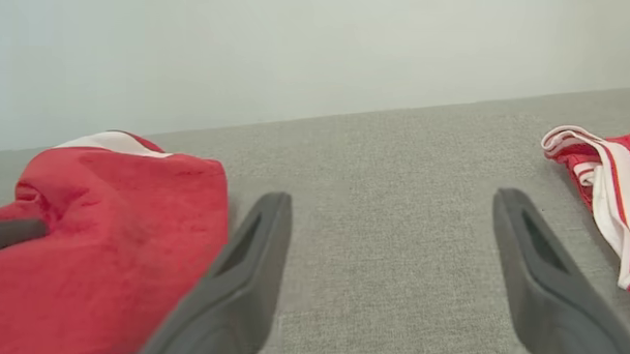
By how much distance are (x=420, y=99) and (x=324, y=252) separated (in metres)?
0.42

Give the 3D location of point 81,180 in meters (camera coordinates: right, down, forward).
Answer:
(-0.114, 0.002, 0.274)

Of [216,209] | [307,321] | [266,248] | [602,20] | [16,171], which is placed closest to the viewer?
[266,248]

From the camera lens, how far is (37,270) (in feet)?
0.75

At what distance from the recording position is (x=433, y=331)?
241 millimetres

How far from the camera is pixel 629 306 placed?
226 mm

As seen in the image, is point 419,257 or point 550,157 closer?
point 419,257

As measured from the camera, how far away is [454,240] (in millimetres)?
291

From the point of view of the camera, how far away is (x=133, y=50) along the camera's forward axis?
27.09 inches

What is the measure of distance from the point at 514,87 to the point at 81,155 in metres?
0.54

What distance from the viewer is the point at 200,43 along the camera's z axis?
675mm

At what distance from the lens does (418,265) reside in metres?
0.28

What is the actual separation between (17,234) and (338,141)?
252 millimetres

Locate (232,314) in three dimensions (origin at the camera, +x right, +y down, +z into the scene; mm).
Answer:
(-13, 22, 84)

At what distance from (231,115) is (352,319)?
1.631 ft

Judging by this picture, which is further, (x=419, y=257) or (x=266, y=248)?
(x=419, y=257)

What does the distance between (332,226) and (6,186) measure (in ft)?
0.96

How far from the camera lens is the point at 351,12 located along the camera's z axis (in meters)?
0.63

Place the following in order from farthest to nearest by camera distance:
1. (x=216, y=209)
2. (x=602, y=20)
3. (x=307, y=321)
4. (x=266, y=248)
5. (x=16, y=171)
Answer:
(x=602, y=20), (x=16, y=171), (x=216, y=209), (x=307, y=321), (x=266, y=248)

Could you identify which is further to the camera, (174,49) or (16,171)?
(174,49)

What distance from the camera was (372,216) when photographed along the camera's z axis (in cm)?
32.6

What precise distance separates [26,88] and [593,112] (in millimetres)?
694

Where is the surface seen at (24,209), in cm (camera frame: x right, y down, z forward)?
(-13.9, 1.6, 27.1)
